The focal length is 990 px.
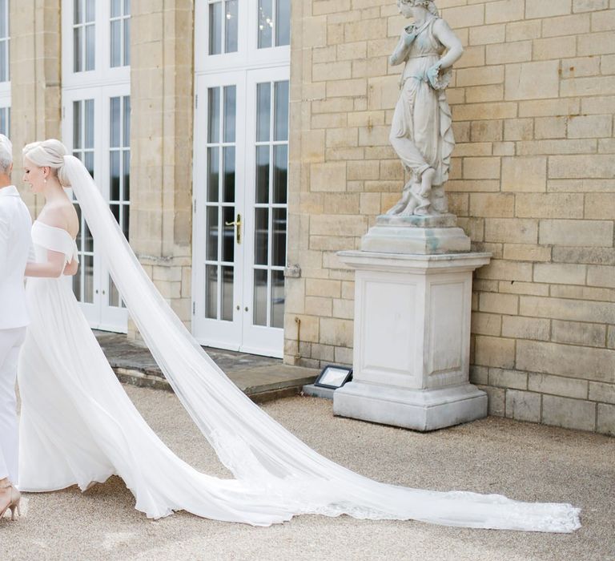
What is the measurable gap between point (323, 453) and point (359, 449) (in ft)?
0.73

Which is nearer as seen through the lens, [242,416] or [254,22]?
[242,416]

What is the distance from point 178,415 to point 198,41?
355 centimetres

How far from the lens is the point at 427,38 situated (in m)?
6.07

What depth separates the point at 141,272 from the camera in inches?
176

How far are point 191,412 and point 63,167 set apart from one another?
48.2 inches

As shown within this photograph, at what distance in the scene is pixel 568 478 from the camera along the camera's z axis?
4.92 metres

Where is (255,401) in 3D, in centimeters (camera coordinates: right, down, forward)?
(-35, 81, 657)

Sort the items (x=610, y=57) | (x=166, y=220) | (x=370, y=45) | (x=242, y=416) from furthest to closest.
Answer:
(x=166, y=220) → (x=370, y=45) → (x=610, y=57) → (x=242, y=416)

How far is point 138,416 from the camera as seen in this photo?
14.3 ft

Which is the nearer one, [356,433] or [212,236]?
[356,433]

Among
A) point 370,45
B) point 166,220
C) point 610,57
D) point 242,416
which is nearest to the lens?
point 242,416

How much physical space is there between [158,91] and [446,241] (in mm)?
3402

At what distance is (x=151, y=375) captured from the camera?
7.09 metres

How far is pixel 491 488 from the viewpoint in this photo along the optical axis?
15.4 ft

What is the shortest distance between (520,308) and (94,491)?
297 cm

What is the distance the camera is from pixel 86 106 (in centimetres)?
950

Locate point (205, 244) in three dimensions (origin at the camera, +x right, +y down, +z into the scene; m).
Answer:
(-0.87, -0.31, 8.38)

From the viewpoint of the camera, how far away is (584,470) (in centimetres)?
509

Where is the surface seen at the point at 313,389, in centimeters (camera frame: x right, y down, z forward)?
(4, 76, 692)

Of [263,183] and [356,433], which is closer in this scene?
[356,433]

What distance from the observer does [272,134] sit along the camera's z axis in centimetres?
782

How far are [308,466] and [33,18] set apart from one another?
268 inches
